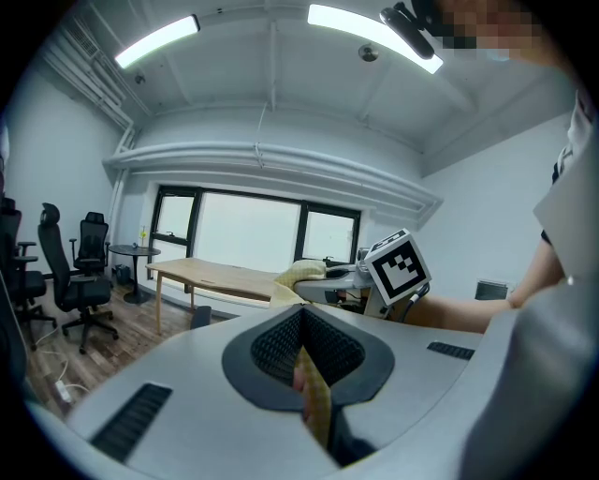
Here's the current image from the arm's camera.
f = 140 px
> Depth to point 178,307, please. Answer in m. Just the number.
1.63
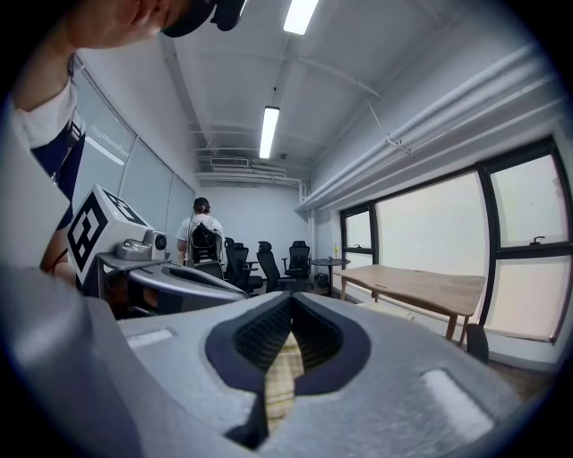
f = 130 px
> Depth to point 403,235, please. Answer in m. Just the number.
1.71
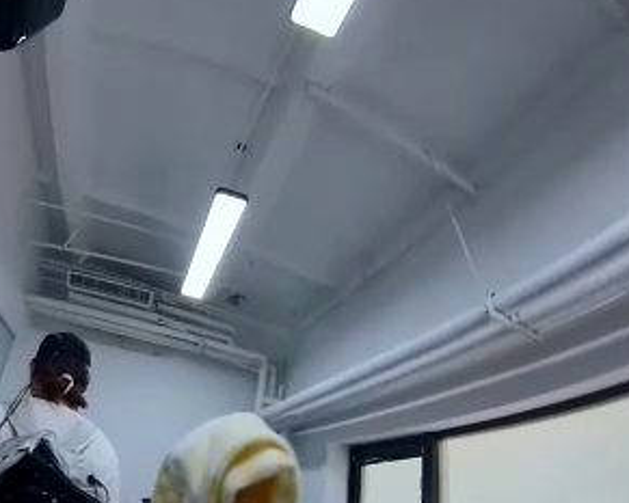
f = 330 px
> Depth to point 33,119, please. Answer in m. Just the number.
2.17
